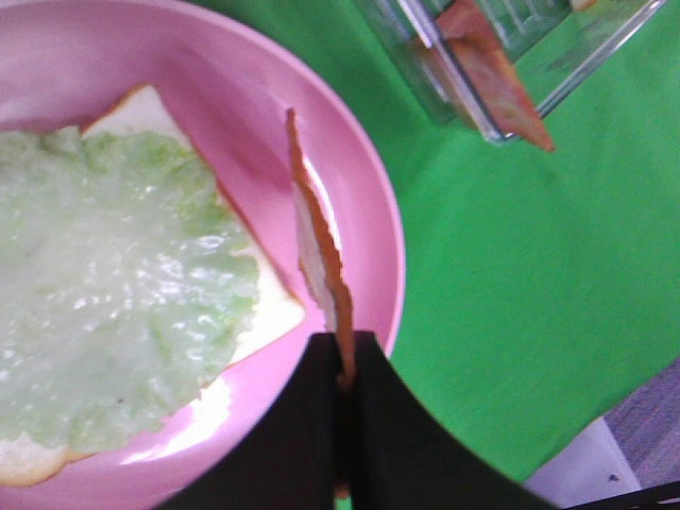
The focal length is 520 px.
- nearer of the spot at [649, 340] and the spot at [51, 213]: The spot at [51, 213].
- spatial distance the spot at [649, 340] to the spot at [202, 238]: 28.9 cm.
- depth to the spot at [392, 120]: 23.9 cm.
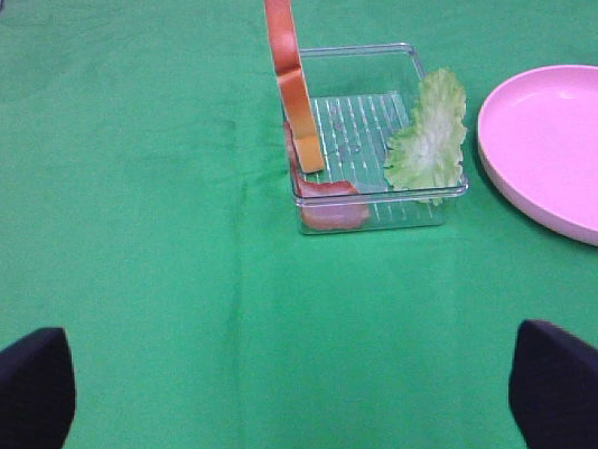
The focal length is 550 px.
- nearer of the spot at [190, 93] and the spot at [492, 436]: The spot at [492, 436].
- spatial distance the spot at [544, 232] to the spot at [367, 39]: 30.0 cm.
- depth to the spot at [510, 366]: 37.9 cm.
